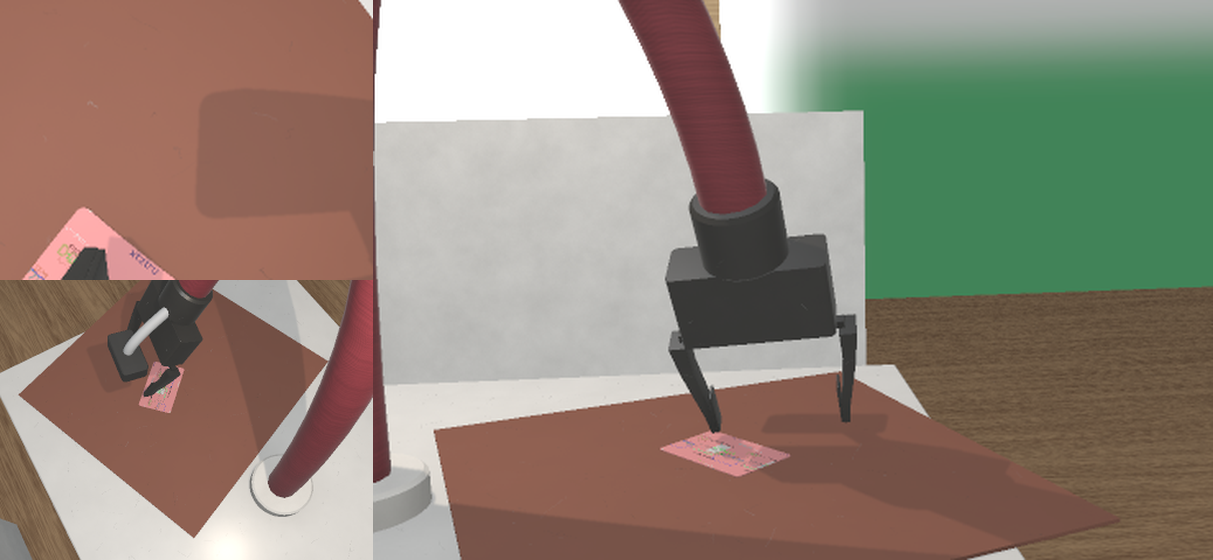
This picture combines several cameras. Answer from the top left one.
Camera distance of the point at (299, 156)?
0.111 m
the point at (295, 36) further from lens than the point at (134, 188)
Yes
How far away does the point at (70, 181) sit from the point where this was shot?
0.098 m
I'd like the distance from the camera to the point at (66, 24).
0.113 m
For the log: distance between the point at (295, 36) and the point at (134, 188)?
0.094 m
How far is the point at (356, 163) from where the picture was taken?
0.114 m
